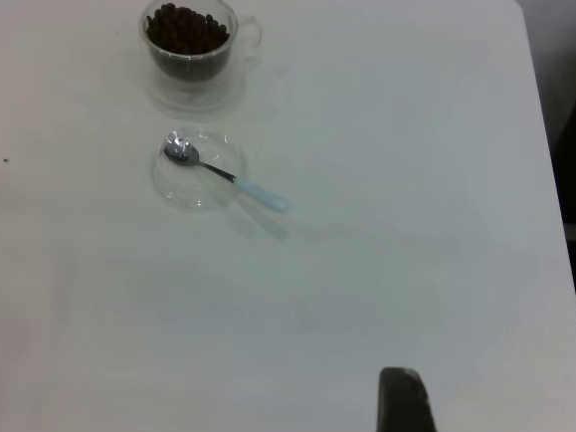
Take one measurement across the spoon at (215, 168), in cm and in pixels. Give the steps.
True span ≈ 12.7 cm
Endpoints: (166, 144), (288, 205)
Span in pixels = √((288 − 166)² + (205 − 144)²) = 136 px
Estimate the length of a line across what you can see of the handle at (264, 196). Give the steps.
True span ≈ 5.6 cm
Endpoints: (234, 181), (288, 209)
Span in pixels = √((288 − 234)² + (209 − 181)²) = 61 px
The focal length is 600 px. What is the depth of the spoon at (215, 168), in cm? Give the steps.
Depth = focal length × true span ÷ span in pixels = 600 × 12.7 ÷ 136 = 56.0 cm
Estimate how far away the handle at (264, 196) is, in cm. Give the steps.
Depth = focal length × true span ÷ span in pixels = 600 × 5.6 ÷ 61 = 55.1 cm
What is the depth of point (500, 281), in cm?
53.2
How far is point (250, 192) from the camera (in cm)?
55.1
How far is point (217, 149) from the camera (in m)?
0.57
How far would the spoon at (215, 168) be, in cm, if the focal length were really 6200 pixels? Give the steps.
Depth = focal length × true span ÷ span in pixels = 6200 × 12.7 ÷ 136 = 579.0 cm
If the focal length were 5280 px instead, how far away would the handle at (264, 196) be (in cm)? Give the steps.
Depth = focal length × true span ÷ span in pixels = 5280 × 5.6 ÷ 61 = 484.7 cm
